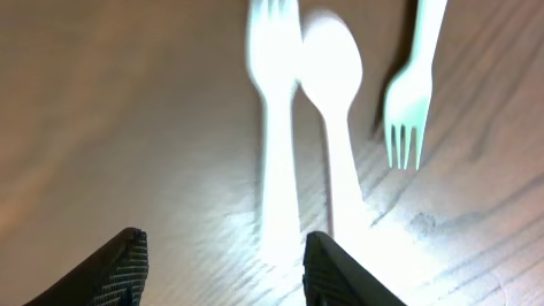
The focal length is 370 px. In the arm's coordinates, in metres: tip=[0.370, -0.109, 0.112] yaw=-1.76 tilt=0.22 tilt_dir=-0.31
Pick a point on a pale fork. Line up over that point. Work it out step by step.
Pale fork: pixel (412, 84)
Spot straight below the gripper: (218, 139)
Error right in the picture ≈ 0.106 m
Error up in the picture ≈ 0.032 m
Picture right, in the arm's axes = (cos(yaw), sin(yaw)) = (cos(-1.76), sin(-1.76)) = (-0.188, -0.982)
Picture up, in the arm's axes = (-sin(yaw), cos(yaw)) = (0.982, -0.188)
Move = error right * picture right + error up * picture up = 0.106 * (-0.188, -0.982) + 0.032 * (0.982, -0.188) = (0.011, -0.110) m
Goal = tip + move = (0.370, -0.109) + (0.011, -0.110) = (0.381, -0.219) m
Length of the move = sqrt(0.011^2 + (-0.110)^2) = 0.111 m
Lined up to begin with (within 0.02 m)? 0.111 >= 0.02, so no
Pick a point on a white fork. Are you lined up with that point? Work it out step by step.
White fork: pixel (274, 22)
Spot straight below the gripper: (218, 139)
Error right in the picture ≈ 0.029 m
Error up in the picture ≈ 0.065 m
Picture right, in the arm's axes = (cos(yaw), sin(yaw)) = (cos(-1.76), sin(-1.76)) = (-0.188, -0.982)
Picture up, in the arm's axes = (-sin(yaw), cos(yaw)) = (0.982, -0.188)
Move = error right * picture right + error up * picture up = 0.029 * (-0.188, -0.982) + 0.065 * (0.982, -0.188) = (0.058, -0.041) m
Goal = tip + move = (0.370, -0.109) + (0.058, -0.041) = (0.428, -0.150) m
Length of the move = sqrt(0.058^2 + (-0.041)^2) = 0.071 m
Lined up (within 0.02 m)? 0.071 >= 0.02, so no
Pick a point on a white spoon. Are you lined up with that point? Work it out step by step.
White spoon: pixel (330, 73)
Spot straight below the gripper: (218, 139)
Error right in the picture ≈ 0.062 m
Error up in the picture ≈ 0.038 m
Picture right, in the arm's axes = (cos(yaw), sin(yaw)) = (cos(-1.76), sin(-1.76)) = (-0.188, -0.982)
Picture up, in the arm's axes = (-sin(yaw), cos(yaw)) = (0.982, -0.188)
Move = error right * picture right + error up * picture up = 0.062 * (-0.188, -0.982) + 0.038 * (0.982, -0.188) = (0.026, -0.068) m
Goal = tip + move = (0.370, -0.109) + (0.026, -0.068) = (0.396, -0.177) m
Length of the move = sqrt(0.026^2 + (-0.068)^2) = 0.073 m
Lined up (within 0.02 m)? 0.073 >= 0.02, so no
